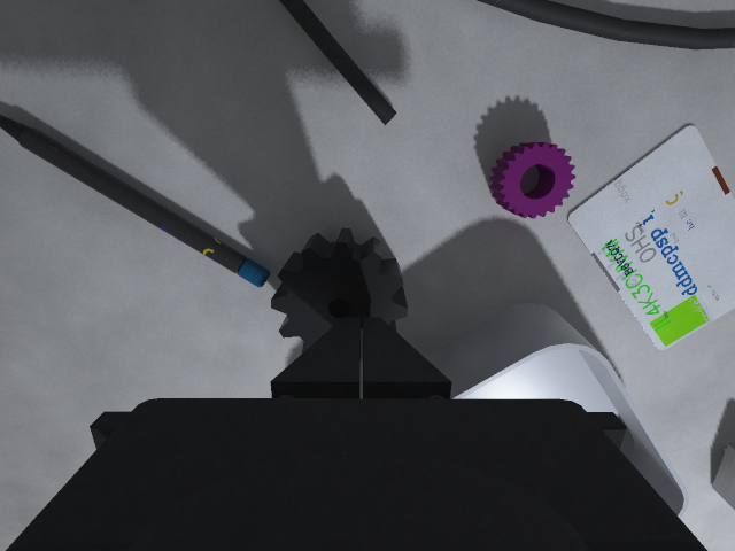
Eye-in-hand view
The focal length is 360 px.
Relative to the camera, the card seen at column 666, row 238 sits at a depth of 148 millimetres.
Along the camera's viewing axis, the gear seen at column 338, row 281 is 134 millimetres out.
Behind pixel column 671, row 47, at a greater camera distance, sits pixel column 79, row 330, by 43 millimetres.
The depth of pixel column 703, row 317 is 161 millimetres.
